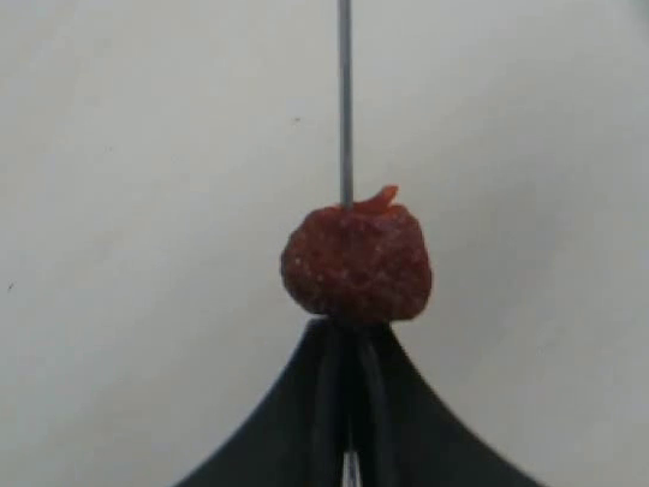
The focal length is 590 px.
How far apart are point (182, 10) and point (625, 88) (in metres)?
0.197

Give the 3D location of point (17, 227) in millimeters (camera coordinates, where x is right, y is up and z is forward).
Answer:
(-155, 8, 308)

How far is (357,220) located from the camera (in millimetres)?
108

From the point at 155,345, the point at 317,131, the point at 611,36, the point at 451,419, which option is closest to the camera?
the point at 451,419

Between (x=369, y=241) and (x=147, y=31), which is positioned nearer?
(x=369, y=241)

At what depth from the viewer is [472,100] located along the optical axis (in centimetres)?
23.3

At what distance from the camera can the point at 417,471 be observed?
0.224ft

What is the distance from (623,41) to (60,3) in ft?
0.868

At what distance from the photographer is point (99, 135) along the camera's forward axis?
0.959ft

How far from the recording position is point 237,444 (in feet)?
0.249

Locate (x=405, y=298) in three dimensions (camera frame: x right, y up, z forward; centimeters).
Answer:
(1.5, -1.0, 10.7)

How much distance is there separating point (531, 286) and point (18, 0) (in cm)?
29.2

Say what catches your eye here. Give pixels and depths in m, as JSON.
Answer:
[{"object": "rod", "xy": [346, 61], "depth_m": 0.249}]

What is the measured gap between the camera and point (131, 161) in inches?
11.26

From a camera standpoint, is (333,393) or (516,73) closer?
(333,393)

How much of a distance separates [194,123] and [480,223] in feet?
0.453

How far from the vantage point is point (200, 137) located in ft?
0.898

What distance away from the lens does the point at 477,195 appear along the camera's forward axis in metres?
0.232
